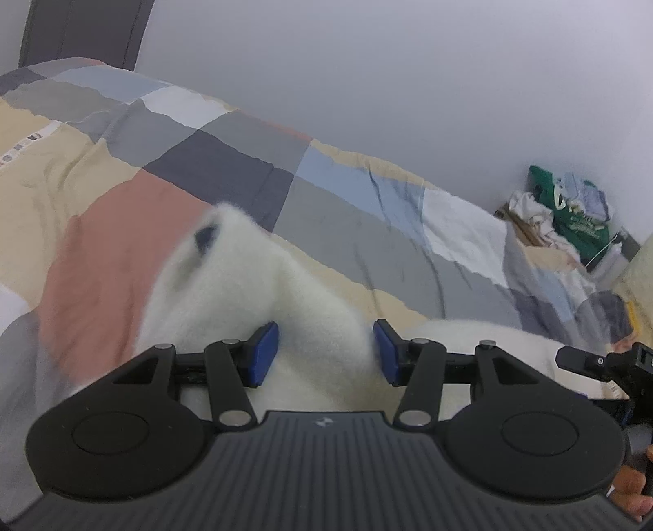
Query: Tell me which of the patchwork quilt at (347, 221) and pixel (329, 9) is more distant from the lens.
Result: pixel (329, 9)
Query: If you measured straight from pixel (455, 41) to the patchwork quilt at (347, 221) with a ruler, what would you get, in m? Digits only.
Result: 0.846
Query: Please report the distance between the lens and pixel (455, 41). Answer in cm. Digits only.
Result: 77.0
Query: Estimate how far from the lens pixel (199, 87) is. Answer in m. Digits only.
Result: 0.927
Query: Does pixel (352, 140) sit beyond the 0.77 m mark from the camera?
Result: Yes.
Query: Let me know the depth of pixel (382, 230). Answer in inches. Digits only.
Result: 18.4
